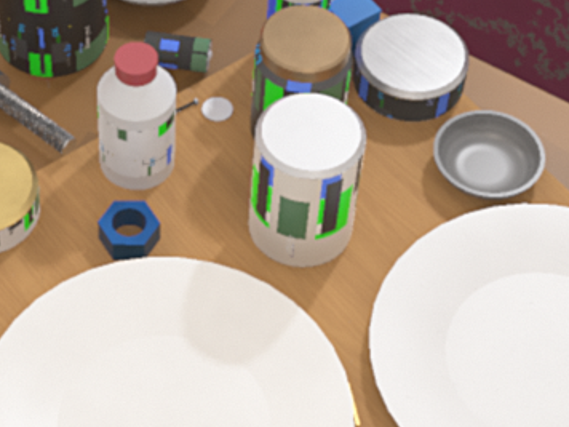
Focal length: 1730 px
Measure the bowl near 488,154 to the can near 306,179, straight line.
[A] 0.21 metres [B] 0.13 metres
[A]

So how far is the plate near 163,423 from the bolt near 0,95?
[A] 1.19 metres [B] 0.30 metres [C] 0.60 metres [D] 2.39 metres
[B]

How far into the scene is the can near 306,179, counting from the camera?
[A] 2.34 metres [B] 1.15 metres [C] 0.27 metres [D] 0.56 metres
[B]

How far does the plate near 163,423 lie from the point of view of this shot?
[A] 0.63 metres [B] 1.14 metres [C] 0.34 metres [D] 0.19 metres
[B]

